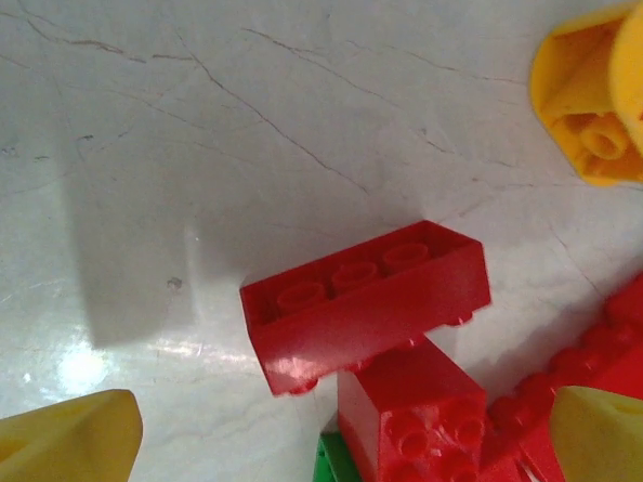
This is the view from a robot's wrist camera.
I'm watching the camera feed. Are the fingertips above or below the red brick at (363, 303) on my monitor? below
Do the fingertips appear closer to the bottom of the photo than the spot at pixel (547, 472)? no
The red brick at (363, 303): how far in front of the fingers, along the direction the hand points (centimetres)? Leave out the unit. 2
